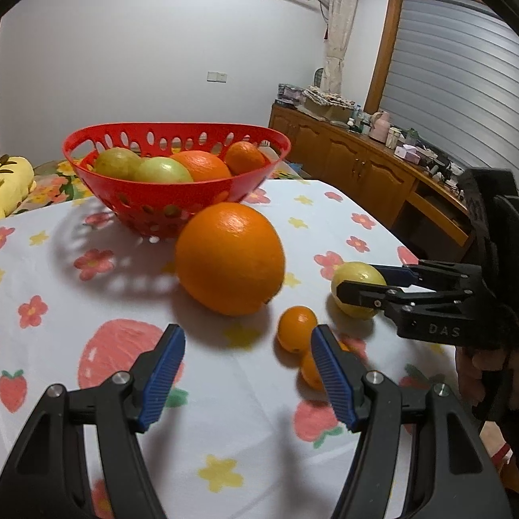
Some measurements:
Which side of the yellow-green fruit at pixel (x=354, y=271) is the orange at pixel (x=230, y=256) on in the image, left or right?

Left

Quick one: in the image, is the yellow-green fruit at pixel (x=354, y=271) right of the green apple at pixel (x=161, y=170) or left of it?

Right

For a robot that picked up the red perforated basket at pixel (x=155, y=209), which way would it carry it to reach the yellow-green fruit at pixel (x=354, y=271), left or right in the frame?

Right

is a 2 inches opening between the fingers too small for the orange at pixel (x=230, y=256)? Write 1 for yes and 0 for no.

1

Which way in the image, up or down, should the robot move the yellow-green fruit at pixel (x=354, y=271) to put it at the green apple?

Up

In the picture, does the path from the orange at pixel (x=230, y=256) to the green apple go down or up?

Up

